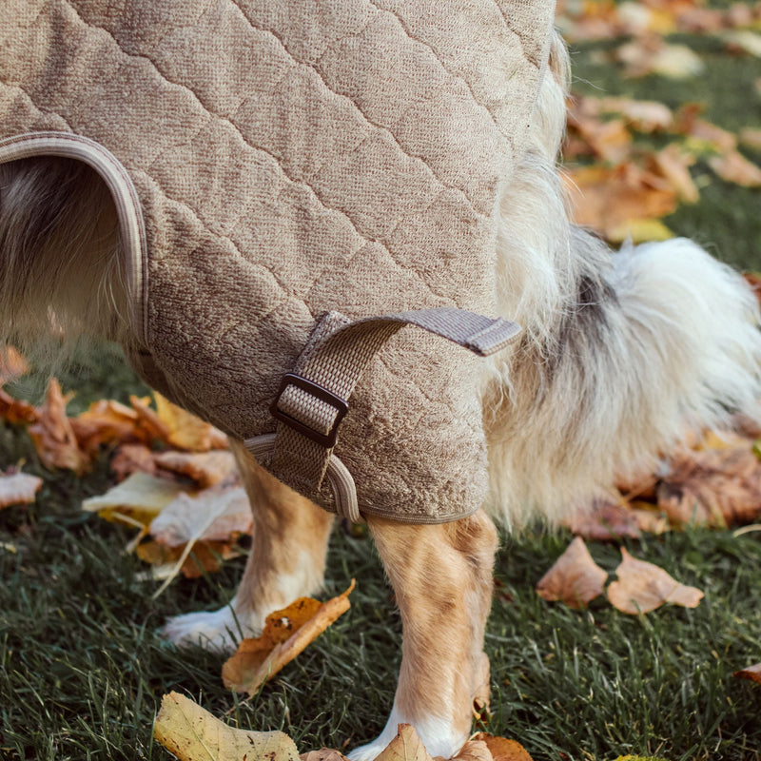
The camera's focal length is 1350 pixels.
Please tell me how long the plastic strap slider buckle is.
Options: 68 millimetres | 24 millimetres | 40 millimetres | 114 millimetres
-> 40 millimetres
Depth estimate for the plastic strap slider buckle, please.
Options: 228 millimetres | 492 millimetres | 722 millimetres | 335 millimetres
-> 722 millimetres
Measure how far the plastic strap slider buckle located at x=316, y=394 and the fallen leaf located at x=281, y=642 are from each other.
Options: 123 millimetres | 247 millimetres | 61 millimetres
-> 247 millimetres
